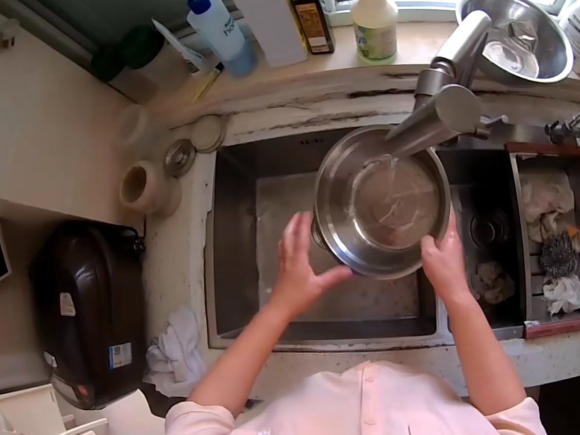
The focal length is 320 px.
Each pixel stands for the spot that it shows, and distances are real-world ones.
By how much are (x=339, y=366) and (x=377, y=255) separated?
204 millimetres

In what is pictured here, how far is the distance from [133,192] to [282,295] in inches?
14.11

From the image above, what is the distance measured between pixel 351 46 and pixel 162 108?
16.78 inches

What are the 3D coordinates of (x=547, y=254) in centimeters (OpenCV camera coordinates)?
(49.5, 5.7, 46.0)

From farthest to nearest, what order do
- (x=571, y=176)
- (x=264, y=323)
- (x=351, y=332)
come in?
(x=351, y=332) → (x=571, y=176) → (x=264, y=323)

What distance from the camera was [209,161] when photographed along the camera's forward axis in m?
0.65

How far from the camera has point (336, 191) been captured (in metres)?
0.57

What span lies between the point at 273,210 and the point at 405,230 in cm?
40.6

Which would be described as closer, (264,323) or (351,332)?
(264,323)

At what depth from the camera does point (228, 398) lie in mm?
370

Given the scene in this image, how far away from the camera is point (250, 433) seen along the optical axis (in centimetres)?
26.1

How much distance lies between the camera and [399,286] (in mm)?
698

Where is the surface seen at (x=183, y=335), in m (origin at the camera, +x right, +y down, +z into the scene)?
(-0.213, 0.223, 0.563)

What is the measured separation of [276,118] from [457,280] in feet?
1.50

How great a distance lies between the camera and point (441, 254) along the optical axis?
0.37 metres

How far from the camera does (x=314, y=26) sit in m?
0.47

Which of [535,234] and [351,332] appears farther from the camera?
[351,332]

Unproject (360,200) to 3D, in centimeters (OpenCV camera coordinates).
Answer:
(12.3, -3.2, 54.7)

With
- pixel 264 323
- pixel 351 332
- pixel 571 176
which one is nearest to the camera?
pixel 264 323

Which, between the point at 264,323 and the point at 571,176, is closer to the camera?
the point at 264,323

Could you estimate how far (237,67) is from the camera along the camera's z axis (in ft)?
1.87

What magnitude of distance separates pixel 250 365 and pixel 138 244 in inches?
14.88

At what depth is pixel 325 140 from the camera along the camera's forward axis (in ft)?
2.08
